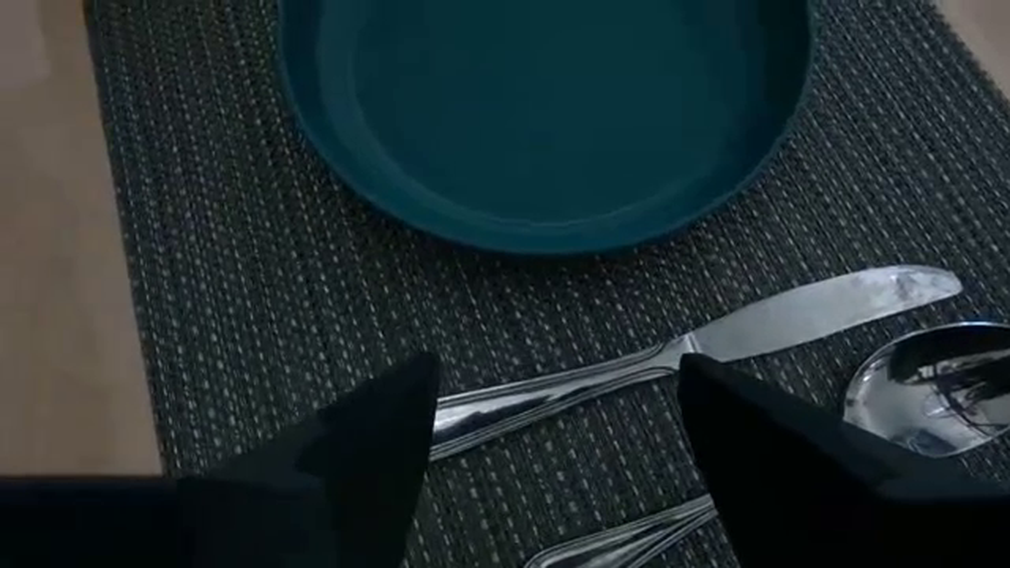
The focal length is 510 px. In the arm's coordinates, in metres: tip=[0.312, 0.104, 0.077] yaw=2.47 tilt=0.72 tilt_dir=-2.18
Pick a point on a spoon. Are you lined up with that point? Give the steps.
Spoon: at (927, 395)
Where the gripper would land, going straight down: (549, 416)
Offset right in the image: about 0.123 m
Offset up in the image: about 0.004 m
Image right, in the arm's axes = (cos(yaw), sin(yaw)) = (cos(2.47), sin(2.47)) = (-0.783, 0.622)
Image up, in the arm's axes = (-sin(yaw), cos(yaw)) = (-0.622, -0.783)
Move = offset right * image right + offset up * image up = 0.123 * (-0.783, 0.622) + 0.004 * (-0.622, -0.783) = (-0.099, 0.073) m
Goal = tip + move = (0.312, 0.104) + (-0.099, 0.073) = (0.213, 0.177) m
Length of the move = sqrt((-0.099)^2 + 0.073^2) = 0.123 m
Lined up (within 0.02 m)? 0.123 >= 0.02, so no
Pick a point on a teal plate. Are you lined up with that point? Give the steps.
Teal plate: at (548, 127)
Where the gripper would land, going straight down: (549, 416)
Offset right in the image: about 0.002 m
Offset up in the image: about 0.115 m
Image right, in the arm's axes = (cos(yaw), sin(yaw)) = (cos(2.47), sin(2.47)) = (-0.783, 0.622)
Image up, in the arm's axes = (-sin(yaw), cos(yaw)) = (-0.622, -0.783)
Move = offset right * image right + offset up * image up = 0.002 * (-0.783, 0.622) + 0.115 * (-0.622, -0.783) = (-0.073, -0.089) m
Goal = tip + move = (0.312, 0.104) + (-0.073, -0.089) = (0.239, 0.015) m
Length of the move = sqrt((-0.073)^2 + (-0.089)^2) = 0.115 m
Lined up (within 0.02 m)? 0.115 >= 0.02, so no
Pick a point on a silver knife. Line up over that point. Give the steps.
Silver knife: at (826, 306)
Where the gripper would land, going straight down: (549, 416)
Offset right in the image: about 0.104 m
Offset up in the image: about 0.039 m
Image right, in the arm's axes = (cos(yaw), sin(yaw)) = (cos(2.47), sin(2.47)) = (-0.783, 0.622)
Image up, in the arm's axes = (-sin(yaw), cos(yaw)) = (-0.622, -0.783)
Move = offset right * image right + offset up * image up = 0.104 * (-0.783, 0.622) + 0.039 * (-0.622, -0.783) = (-0.106, 0.034) m
Goal = tip + move = (0.312, 0.104) + (-0.106, 0.034) = (0.206, 0.138) m
Length of the move = sqrt((-0.106)^2 + 0.034^2) = 0.111 m
Lined up before the move (within 0.02 m)? 0.111 >= 0.02, so no
